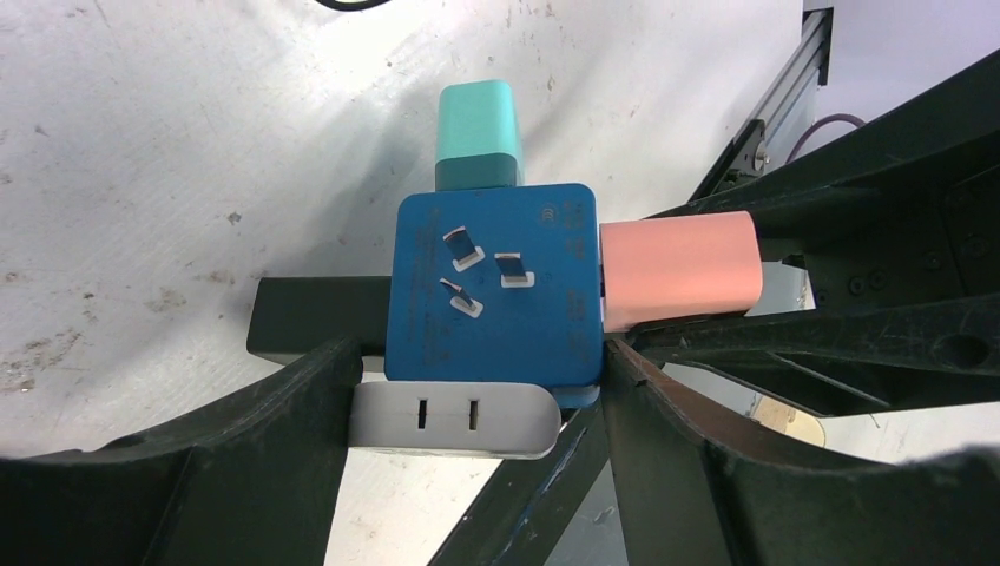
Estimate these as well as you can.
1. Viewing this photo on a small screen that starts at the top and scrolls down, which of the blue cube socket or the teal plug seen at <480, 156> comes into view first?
the teal plug
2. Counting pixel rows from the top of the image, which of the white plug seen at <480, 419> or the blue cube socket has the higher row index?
the white plug
